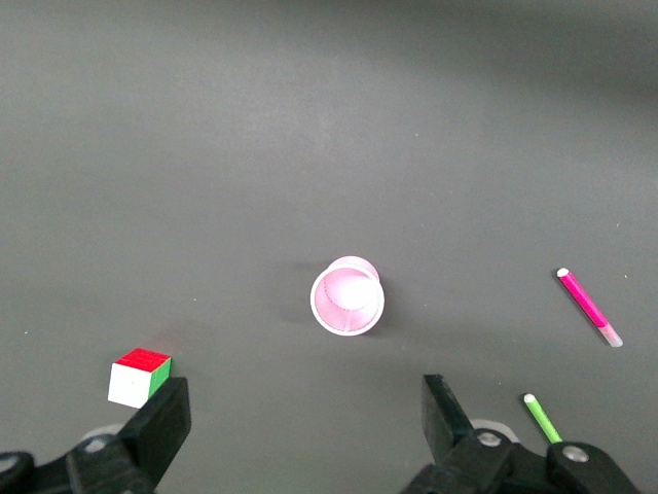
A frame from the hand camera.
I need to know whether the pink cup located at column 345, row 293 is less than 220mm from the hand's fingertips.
no

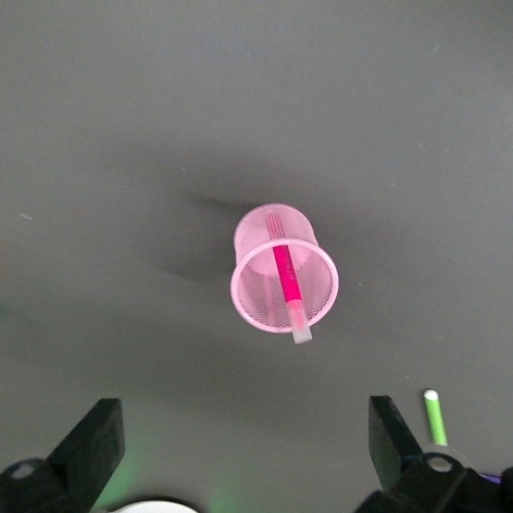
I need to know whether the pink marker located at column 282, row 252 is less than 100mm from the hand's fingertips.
no

